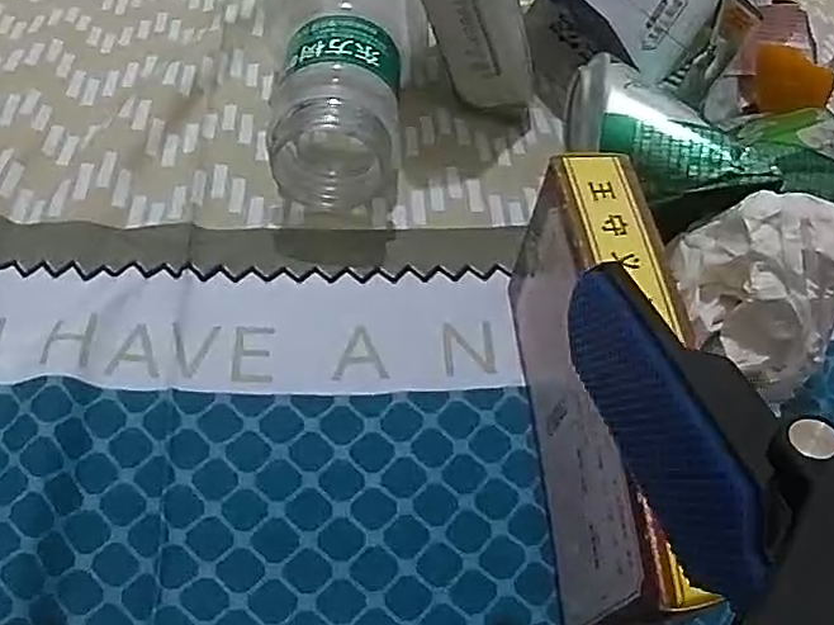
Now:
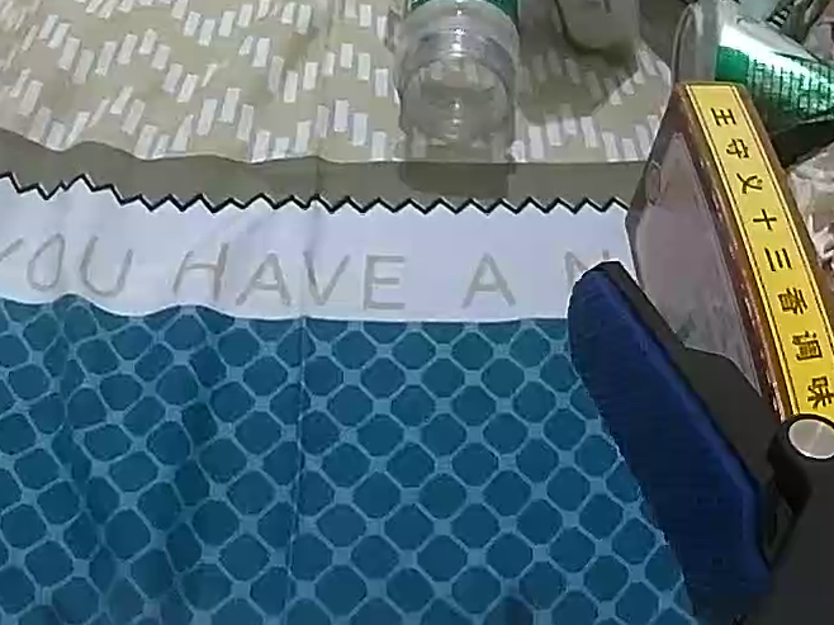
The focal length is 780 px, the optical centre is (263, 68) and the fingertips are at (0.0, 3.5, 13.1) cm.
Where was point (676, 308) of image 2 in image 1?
[555, 381]
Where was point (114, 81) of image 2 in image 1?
out of view
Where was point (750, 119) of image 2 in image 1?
[631, 192]
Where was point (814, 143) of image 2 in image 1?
[705, 211]
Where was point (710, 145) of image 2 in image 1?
[585, 222]
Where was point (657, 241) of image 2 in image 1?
[537, 313]
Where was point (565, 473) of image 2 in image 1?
[436, 549]
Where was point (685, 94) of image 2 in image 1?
[561, 167]
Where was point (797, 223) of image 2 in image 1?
[675, 303]
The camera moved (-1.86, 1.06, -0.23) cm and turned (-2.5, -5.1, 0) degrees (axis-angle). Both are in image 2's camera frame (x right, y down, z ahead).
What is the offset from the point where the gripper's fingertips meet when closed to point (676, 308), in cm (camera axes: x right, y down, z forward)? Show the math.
In image 1: (555, 381)
Lens distortion: too large to triangulate
Depth ≈ 18.0 cm
Right of the camera ≈ 11.0 cm
Down from the camera ≈ 6.4 cm
Offset = (right, down, depth) - fingertips = (11.0, 6.4, 18.0) - (0.0, 3.5, 13.1) = (11.0, 2.9, 4.9) cm
Is that point where the fingertips would close? no
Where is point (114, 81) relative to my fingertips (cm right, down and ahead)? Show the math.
In image 1: out of view, so can't triangulate
Depth ≈ 28.6 cm
Right of the camera = (x - centre x) × depth / focal length = (114 - 263) × 28.6 / 780 = -5.5 cm
Down from the camera = (y - centre y) × depth / focal length = (81 - 68) × 28.6 / 780 = 0.5 cm
Offset = (right, down, depth) - fingertips = (-5.5, 0.5, 28.6) - (0.0, 3.5, 13.1) = (-5.5, -3.0, 15.5) cm
Is that point where the fingertips would close? no
